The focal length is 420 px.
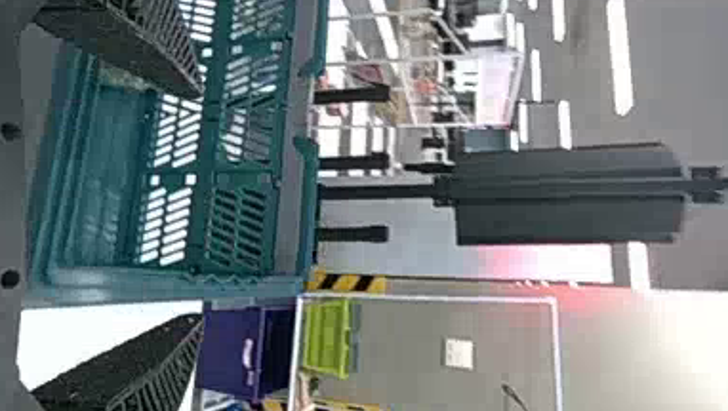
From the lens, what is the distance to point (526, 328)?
6.351ft

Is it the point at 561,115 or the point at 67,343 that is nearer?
the point at 67,343

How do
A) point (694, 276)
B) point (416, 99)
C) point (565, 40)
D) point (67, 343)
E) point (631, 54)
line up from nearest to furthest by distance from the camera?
point (67, 343)
point (416, 99)
point (694, 276)
point (631, 54)
point (565, 40)

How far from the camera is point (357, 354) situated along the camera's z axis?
2.08 m

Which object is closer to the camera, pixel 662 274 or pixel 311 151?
pixel 311 151

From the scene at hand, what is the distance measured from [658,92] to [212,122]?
3.75 m

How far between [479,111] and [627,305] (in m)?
1.20

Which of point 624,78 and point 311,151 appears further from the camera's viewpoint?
point 624,78

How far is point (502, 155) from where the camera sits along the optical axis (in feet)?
4.77

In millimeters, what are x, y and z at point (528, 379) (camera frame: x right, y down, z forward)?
(756, 800, 1879)

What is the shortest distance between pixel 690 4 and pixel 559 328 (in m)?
2.55

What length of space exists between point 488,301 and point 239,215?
1.55 meters

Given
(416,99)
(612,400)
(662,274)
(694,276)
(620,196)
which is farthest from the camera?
(662,274)

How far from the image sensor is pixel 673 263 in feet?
9.41

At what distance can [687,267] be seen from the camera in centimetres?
271.8

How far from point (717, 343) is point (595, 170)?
112.5cm

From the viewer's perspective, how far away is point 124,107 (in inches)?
20.49

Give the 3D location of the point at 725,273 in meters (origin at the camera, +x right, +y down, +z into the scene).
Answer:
(2.095, 0.393, 2.349)

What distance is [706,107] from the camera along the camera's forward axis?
2581 millimetres

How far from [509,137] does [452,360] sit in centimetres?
663.1

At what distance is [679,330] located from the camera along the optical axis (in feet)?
5.82

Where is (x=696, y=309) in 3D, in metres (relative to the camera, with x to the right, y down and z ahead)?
(1.458, 0.455, 1.777)

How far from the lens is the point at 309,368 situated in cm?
188.6
